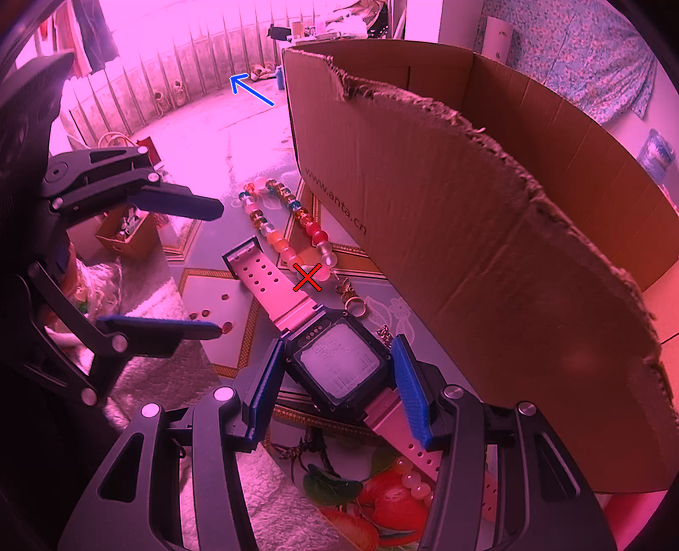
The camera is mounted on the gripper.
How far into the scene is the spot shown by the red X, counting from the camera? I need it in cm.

16.1 centimetres

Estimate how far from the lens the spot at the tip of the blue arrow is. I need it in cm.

169.9 centimetres

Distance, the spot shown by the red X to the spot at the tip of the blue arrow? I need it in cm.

257.0 centimetres

